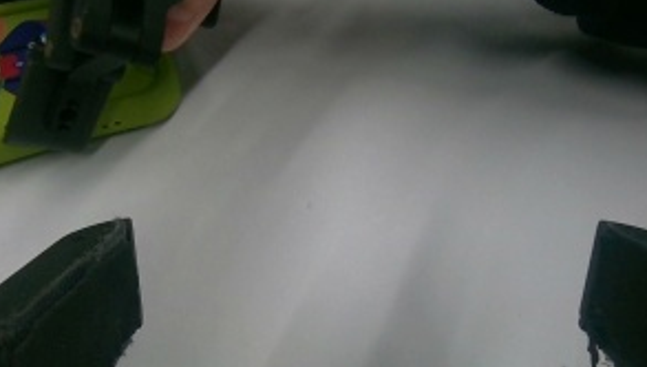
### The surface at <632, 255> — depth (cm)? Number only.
7.8

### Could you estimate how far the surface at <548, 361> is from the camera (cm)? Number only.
15.0

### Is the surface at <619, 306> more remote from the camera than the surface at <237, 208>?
no

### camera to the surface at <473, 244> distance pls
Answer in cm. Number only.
17.1

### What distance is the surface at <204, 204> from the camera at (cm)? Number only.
17.0

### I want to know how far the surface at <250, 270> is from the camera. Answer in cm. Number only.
15.7

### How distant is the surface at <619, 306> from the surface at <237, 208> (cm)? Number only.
12.1

